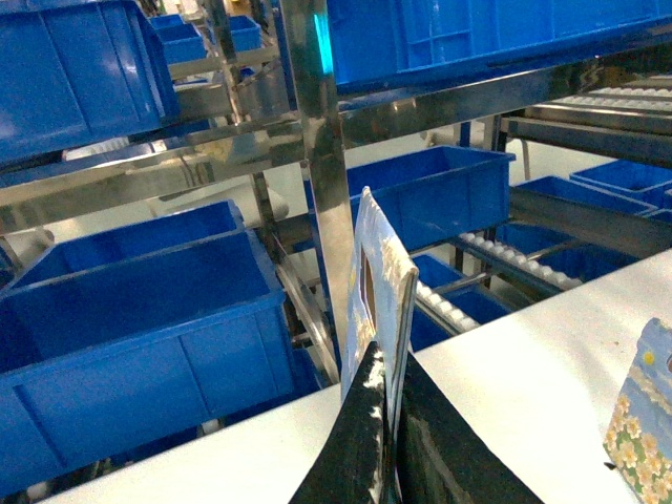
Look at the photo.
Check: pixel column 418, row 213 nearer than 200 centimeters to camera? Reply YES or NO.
YES
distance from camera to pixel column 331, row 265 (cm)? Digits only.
46.7
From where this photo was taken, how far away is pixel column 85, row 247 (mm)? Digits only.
1036
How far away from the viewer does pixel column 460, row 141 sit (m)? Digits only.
1.206
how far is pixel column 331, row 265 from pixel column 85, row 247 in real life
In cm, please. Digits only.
84.6
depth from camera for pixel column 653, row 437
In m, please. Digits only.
0.367
